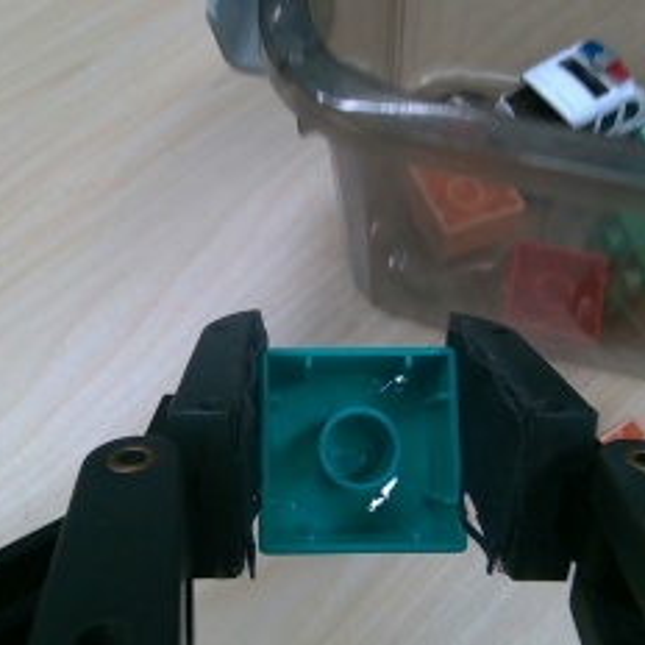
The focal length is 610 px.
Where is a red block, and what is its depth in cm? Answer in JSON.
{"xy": [554, 290], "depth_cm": 21.2}
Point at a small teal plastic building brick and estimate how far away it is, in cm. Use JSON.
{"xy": [362, 487], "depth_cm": 8.9}
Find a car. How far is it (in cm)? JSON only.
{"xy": [579, 90], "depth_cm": 21.4}
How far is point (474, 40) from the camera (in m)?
0.281
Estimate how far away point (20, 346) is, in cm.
23.9
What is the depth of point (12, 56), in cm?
29.8
